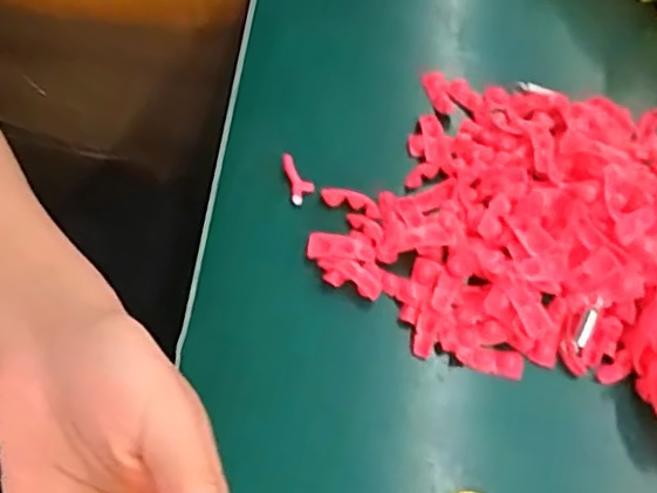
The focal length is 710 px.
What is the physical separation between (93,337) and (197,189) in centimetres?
35.3

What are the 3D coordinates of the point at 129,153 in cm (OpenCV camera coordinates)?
(-16.1, -7.5, 56.8)

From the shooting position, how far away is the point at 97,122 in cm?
54.2

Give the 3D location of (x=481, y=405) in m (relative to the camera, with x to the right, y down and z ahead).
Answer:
(0.064, 0.066, 0.302)

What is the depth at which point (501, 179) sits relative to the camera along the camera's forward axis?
33.3cm

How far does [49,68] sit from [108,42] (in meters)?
0.058

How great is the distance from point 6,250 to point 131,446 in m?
0.103

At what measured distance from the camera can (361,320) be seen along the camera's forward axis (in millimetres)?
317

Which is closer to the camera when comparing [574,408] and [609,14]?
[574,408]

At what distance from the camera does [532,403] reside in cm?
30.6

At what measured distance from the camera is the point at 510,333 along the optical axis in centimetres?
30.9

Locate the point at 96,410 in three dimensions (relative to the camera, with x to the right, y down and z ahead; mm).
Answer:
(-74, 52, 225)

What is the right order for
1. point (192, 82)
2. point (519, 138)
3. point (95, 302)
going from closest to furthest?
point (95, 302)
point (519, 138)
point (192, 82)

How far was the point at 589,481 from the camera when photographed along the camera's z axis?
0.300 meters

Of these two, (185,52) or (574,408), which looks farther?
(185,52)

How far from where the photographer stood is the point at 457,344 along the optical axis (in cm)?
30.6

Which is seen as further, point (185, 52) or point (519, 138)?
point (185, 52)

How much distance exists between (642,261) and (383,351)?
0.377ft

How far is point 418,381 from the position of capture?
305 millimetres

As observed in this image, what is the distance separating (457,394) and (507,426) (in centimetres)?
2.4

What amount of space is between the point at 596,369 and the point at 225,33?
30.5 centimetres

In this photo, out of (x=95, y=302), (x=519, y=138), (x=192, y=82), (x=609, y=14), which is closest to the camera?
(x=95, y=302)

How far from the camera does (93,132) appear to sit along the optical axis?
1.810ft
